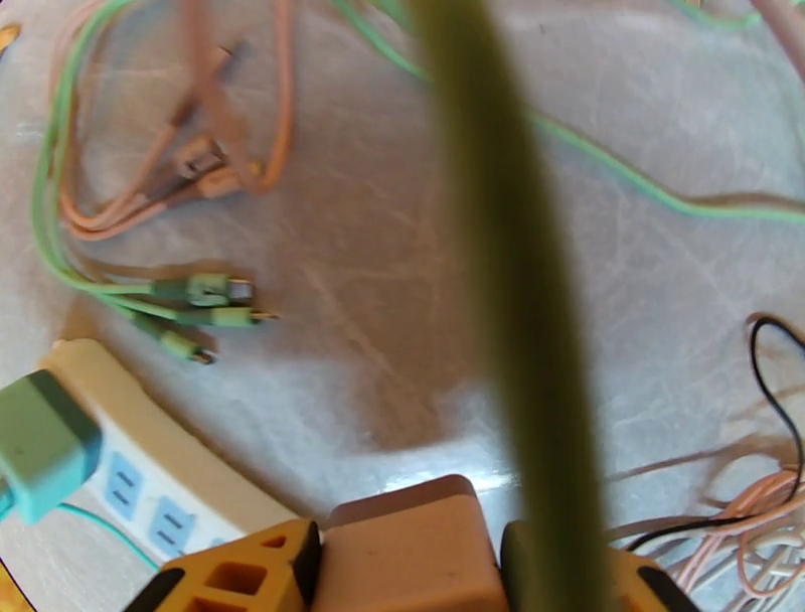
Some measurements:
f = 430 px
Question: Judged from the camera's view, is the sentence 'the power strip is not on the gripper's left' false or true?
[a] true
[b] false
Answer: [b] false

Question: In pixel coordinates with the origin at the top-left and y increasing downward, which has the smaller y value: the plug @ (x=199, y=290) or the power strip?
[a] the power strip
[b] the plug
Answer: [b] the plug

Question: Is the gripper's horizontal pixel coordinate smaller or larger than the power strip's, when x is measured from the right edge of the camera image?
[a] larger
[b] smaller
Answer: [b] smaller

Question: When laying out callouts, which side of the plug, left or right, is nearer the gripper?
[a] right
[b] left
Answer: [a] right

